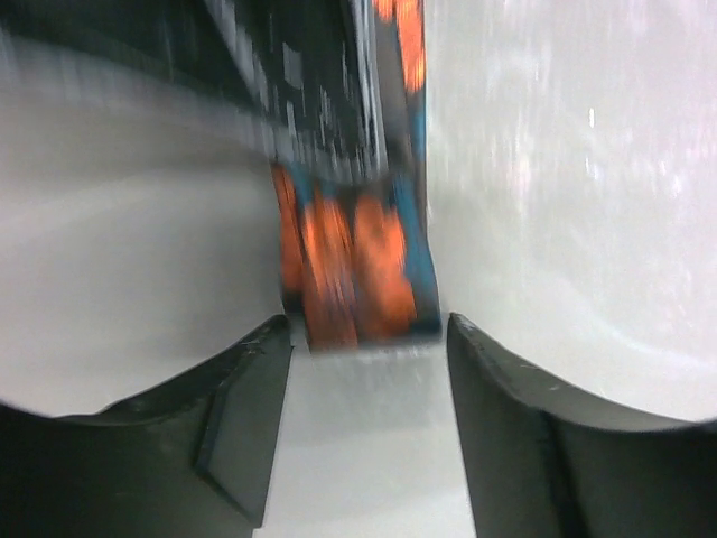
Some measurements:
1. Camera distance of pixel <91, 297>? I need it in inches. Return JSON.
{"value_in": 5.8}
2. Less than 9 in between the lens and pixel <400, 79>? Return JSON.
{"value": true}
3. what is distance of pixel <61, 86> to the camera
I need it in inches. Return JSON.
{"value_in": 5.0}
4. Depth check: which is nearer the camera, pixel <223, 441> or pixel <34, 197>? Return JSON.
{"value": "pixel <223, 441>"}
5. what depth is pixel <242, 39> at
I need it in inches. Return JSON.
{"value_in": 3.2}
